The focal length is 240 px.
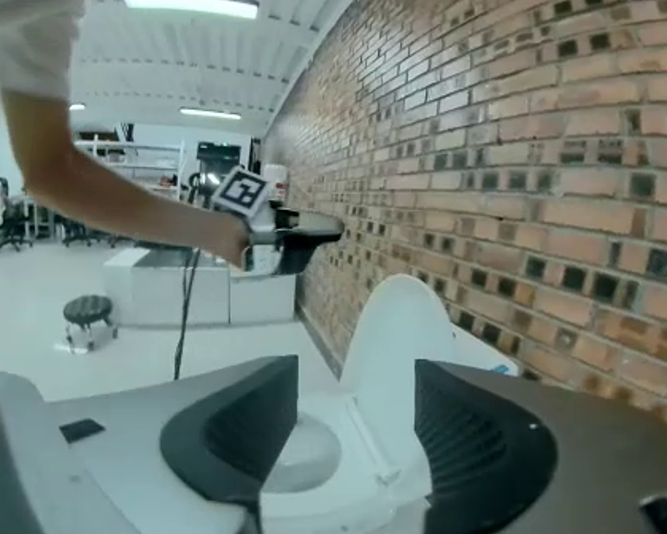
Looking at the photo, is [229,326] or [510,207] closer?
[510,207]

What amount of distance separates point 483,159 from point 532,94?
0.653 ft

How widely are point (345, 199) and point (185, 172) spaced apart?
4996 mm

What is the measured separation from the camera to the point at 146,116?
3813 mm

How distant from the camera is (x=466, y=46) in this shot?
0.469 m

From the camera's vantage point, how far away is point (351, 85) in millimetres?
1142

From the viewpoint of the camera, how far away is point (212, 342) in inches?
60.35

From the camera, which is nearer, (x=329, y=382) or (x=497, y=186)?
(x=497, y=186)

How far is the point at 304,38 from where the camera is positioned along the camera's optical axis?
6.553 feet

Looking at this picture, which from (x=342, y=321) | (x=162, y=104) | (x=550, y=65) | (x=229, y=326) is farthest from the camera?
(x=162, y=104)

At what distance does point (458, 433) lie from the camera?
67 mm

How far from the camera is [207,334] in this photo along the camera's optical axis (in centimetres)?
160.8

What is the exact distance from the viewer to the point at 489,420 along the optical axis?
0.053 metres

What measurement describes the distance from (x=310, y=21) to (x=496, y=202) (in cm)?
288.6

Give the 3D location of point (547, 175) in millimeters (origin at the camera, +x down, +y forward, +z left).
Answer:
(-180, 360, -439)

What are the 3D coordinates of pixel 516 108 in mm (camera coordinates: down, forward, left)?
(-360, 389, -423)

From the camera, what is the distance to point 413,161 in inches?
29.05

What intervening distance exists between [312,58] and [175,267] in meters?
2.323

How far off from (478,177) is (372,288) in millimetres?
621

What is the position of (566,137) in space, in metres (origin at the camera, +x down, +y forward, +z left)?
(-0.248, 0.306, -0.461)

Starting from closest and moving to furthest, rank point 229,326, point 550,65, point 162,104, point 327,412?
point 550,65 → point 327,412 → point 229,326 → point 162,104

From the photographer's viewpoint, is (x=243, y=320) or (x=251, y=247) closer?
(x=251, y=247)

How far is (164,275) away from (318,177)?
1279 mm
